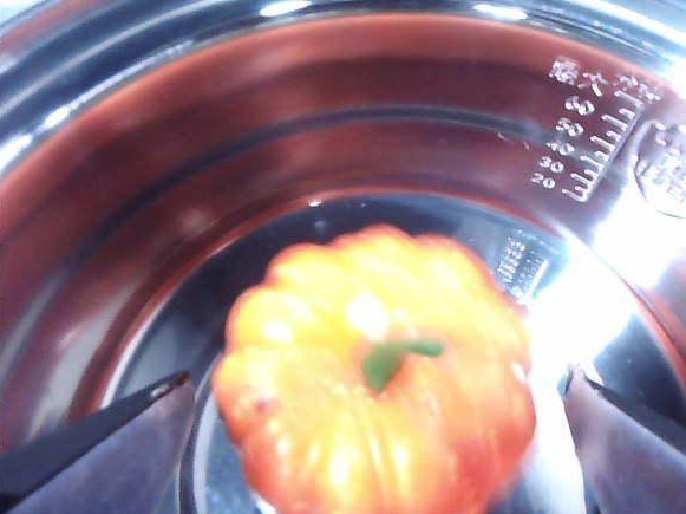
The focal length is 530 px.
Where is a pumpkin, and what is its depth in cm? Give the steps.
Position in the image: (373, 395)
Opposite edges: (215, 372), (531, 400)
Span in pixels = √((531 - 215)² + (400 - 372)²) = 317 px
Actual span ≈ 7.2 cm
Depth = focal length × actual span / span in pixels = 530 × 7.2 / 317 = 12.0 cm
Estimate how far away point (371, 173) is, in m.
0.181
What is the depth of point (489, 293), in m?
0.136
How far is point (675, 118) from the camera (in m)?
0.138
